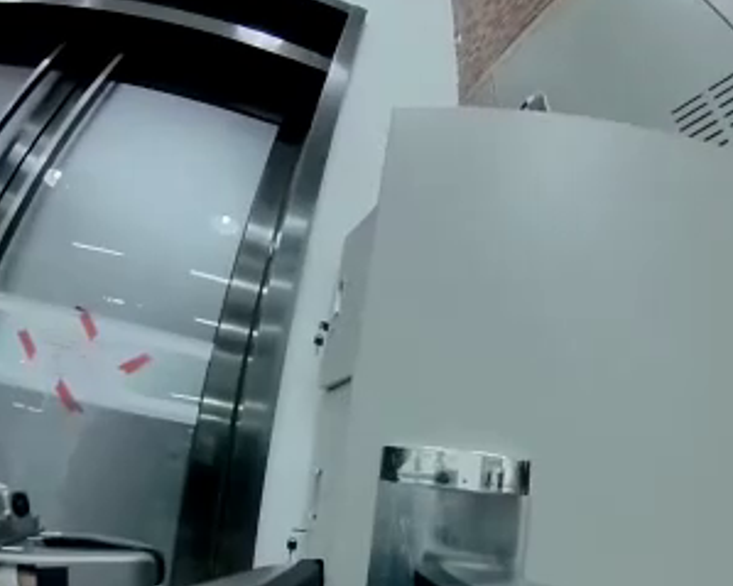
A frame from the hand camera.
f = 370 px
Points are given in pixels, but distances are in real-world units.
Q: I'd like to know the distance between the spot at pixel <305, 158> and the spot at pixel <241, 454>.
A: about 0.880 m
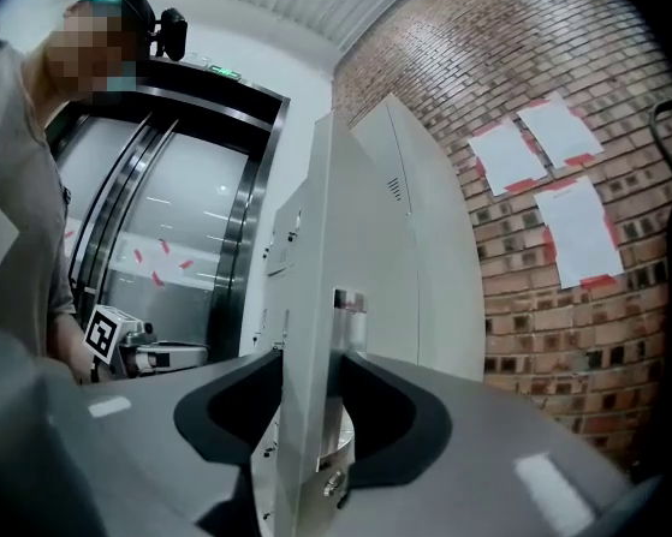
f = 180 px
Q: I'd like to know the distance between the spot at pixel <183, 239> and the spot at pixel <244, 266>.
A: about 0.507 m
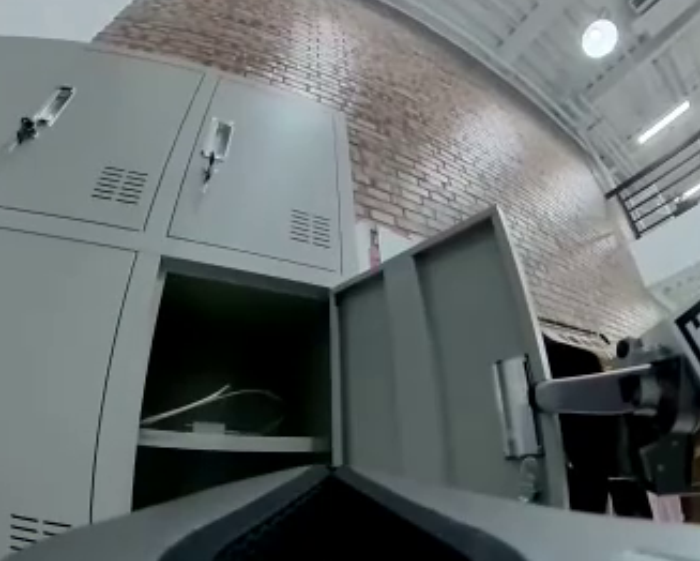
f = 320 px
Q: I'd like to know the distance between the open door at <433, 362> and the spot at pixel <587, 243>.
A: about 3.199 m
